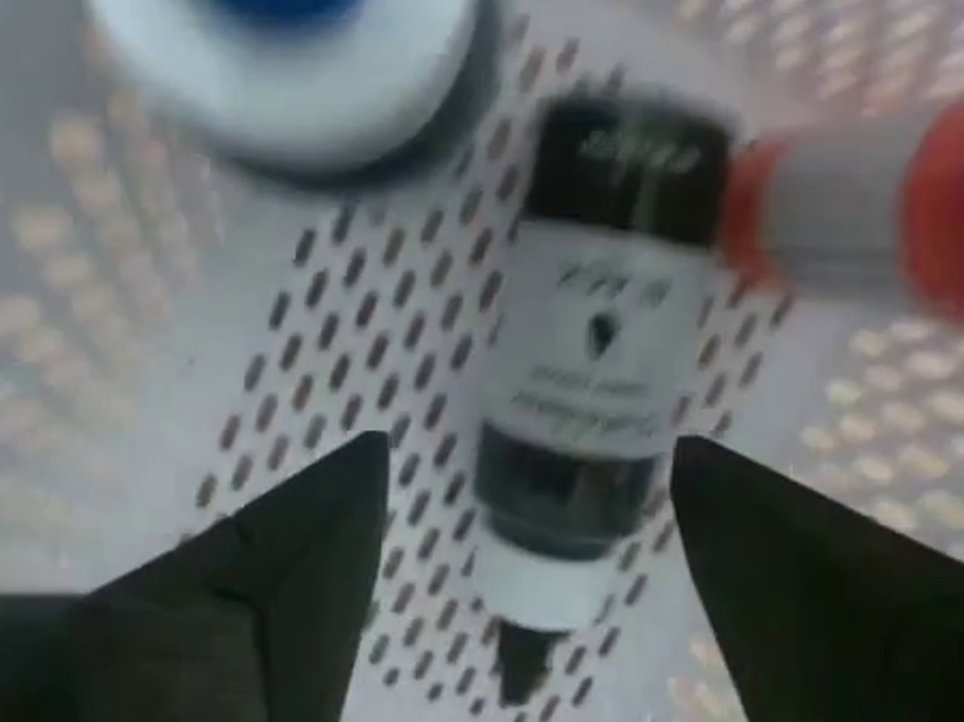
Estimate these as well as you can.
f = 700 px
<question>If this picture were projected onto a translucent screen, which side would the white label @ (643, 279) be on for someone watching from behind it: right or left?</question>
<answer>left</answer>
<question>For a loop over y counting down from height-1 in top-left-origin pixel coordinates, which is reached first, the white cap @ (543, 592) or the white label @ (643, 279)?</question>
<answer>the white cap</answer>
